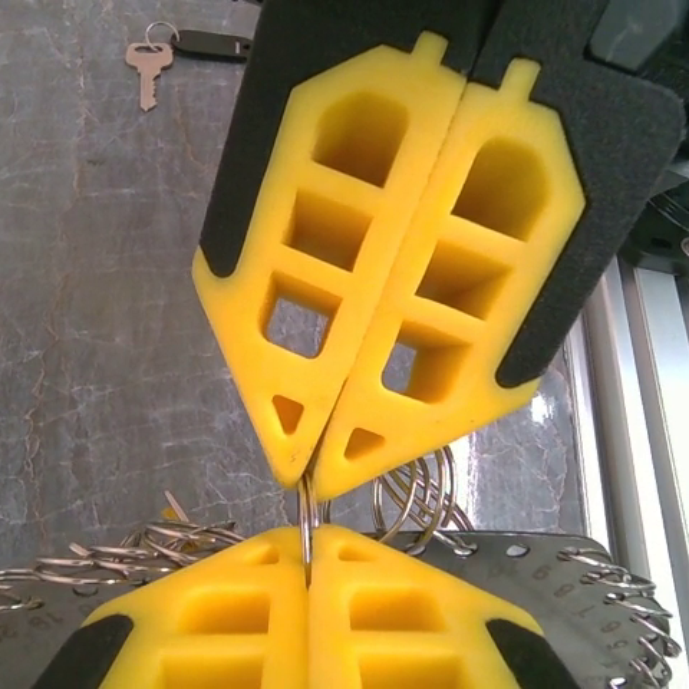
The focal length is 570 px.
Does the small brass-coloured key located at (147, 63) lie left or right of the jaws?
Left
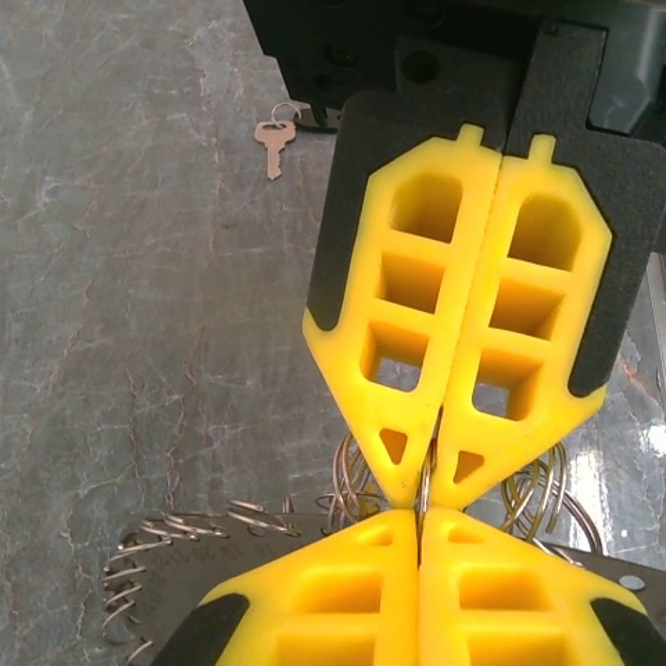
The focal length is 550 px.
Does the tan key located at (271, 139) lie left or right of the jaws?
Left
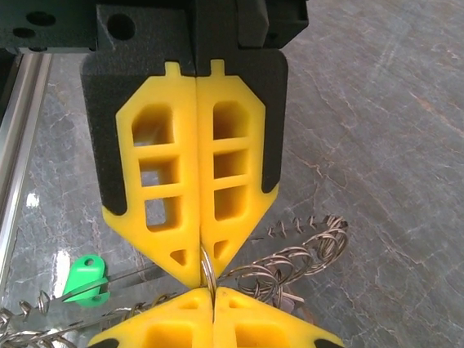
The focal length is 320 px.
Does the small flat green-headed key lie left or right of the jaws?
Left
